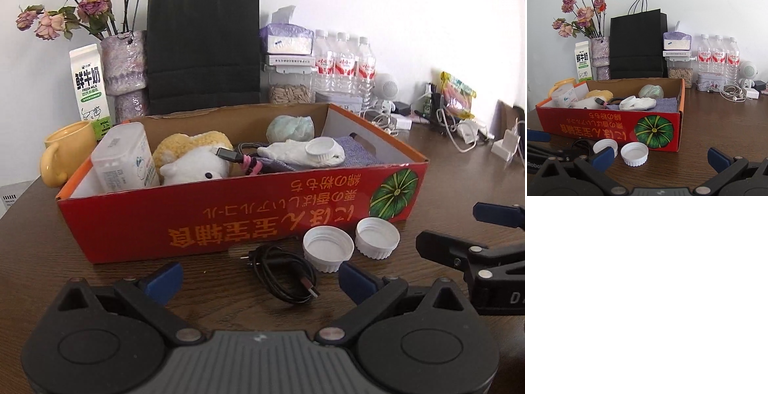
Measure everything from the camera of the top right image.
Query: Based on this photo, what's the distance between the black paper bag at x=638, y=46 and the spot at pixel x=624, y=91? I need it in centimetres.
Result: about 23.9 centimeters
Query: Which one is closer to the lens, the red cardboard box at x=614, y=125 or the seed jar at x=680, y=73, in this image?
Result: the red cardboard box
Query: Tell me how far into the scene the spot at pixel x=624, y=91 sits, measured from the camera. I need it in centimetres.
Result: about 44.3 centimeters
